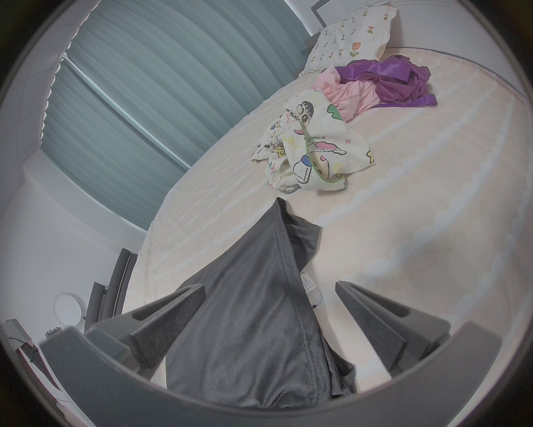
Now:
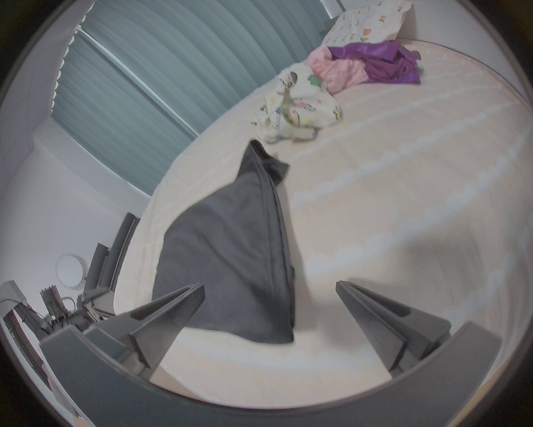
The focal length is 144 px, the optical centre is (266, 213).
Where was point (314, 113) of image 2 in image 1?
[345, 157]
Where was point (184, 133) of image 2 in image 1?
[175, 166]
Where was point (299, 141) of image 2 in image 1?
[327, 192]
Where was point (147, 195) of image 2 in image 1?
[142, 229]
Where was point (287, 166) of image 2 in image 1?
[319, 230]
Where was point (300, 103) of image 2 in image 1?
[323, 143]
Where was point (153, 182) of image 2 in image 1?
[148, 216]
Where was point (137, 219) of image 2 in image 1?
[133, 256]
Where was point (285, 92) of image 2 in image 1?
[302, 130]
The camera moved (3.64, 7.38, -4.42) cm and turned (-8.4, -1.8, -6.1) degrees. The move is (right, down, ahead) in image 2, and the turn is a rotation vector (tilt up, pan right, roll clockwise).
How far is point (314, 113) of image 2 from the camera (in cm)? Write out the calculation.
Same point in image 1: (345, 157)
Lens distortion: too large to triangulate
Estimated depth ≈ 18.9 cm
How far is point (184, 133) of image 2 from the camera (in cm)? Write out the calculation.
Same point in image 1: (175, 166)
Lens distortion: too large to triangulate
Estimated depth ≈ 140.0 cm
